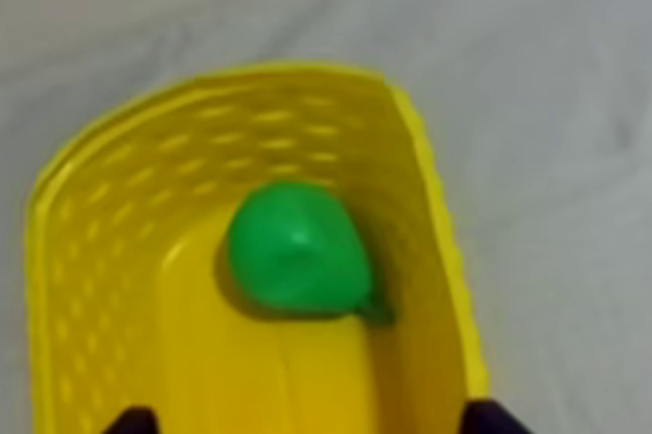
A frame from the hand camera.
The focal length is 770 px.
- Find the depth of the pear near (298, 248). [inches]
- 15.7 in.
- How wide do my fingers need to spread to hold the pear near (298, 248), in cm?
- 7.5 cm.
